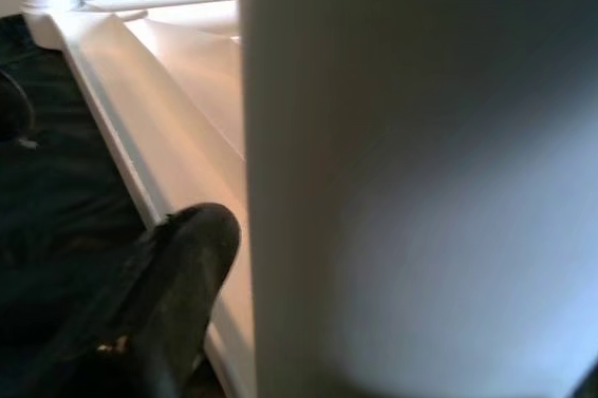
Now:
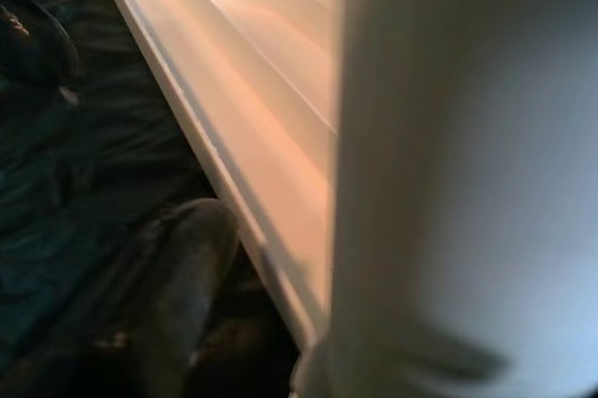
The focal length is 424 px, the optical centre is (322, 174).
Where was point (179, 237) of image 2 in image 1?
on the gripper
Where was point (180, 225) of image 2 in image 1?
on the gripper
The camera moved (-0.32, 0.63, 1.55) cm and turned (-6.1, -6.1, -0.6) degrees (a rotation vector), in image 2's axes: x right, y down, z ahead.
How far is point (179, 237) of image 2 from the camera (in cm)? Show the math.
Same point in image 1: it moves with the camera, so can't triangulate
Estimated depth: about 7.8 cm
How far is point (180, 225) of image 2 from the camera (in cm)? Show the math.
Same point in image 1: it moves with the camera, so can't triangulate
Estimated depth: about 8.2 cm
